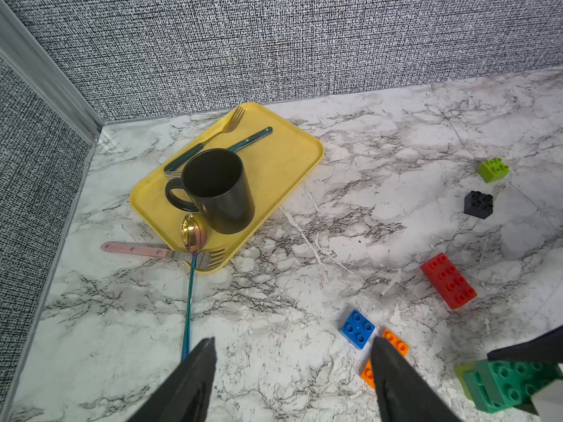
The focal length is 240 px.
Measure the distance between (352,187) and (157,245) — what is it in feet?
1.06

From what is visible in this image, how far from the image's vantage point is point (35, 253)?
1.295 feet

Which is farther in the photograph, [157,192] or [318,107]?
[318,107]

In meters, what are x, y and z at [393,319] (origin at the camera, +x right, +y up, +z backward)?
(0.147, -0.133, -0.302)

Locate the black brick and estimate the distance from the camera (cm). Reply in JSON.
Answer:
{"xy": [478, 205], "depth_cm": 34.8}

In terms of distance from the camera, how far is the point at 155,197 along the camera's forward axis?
0.41 m

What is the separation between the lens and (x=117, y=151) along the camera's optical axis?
0.47m

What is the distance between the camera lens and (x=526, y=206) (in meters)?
0.36

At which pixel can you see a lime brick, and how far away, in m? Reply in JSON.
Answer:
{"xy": [467, 376], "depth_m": 0.241}

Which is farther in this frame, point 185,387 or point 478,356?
point 478,356

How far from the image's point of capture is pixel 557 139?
0.42 metres

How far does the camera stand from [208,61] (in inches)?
18.46

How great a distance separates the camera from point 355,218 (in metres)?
0.37

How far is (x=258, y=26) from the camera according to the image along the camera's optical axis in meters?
0.43

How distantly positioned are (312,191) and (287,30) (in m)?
0.29

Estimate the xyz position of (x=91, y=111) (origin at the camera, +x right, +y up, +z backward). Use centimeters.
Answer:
(-39.9, 19.6, -51.5)

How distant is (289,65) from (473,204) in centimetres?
40.8

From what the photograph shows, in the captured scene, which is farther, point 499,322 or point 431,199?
point 431,199

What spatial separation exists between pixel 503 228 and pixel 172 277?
501 mm
